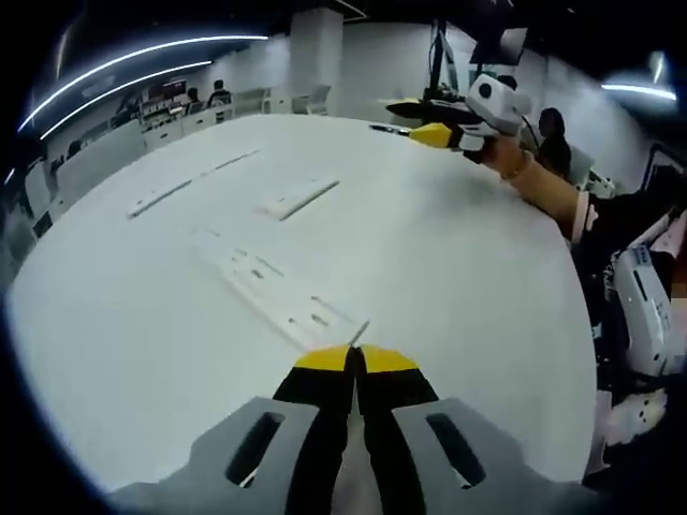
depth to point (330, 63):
129.6 inches.
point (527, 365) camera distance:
4.3 inches.
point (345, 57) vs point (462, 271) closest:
Point (462, 271).
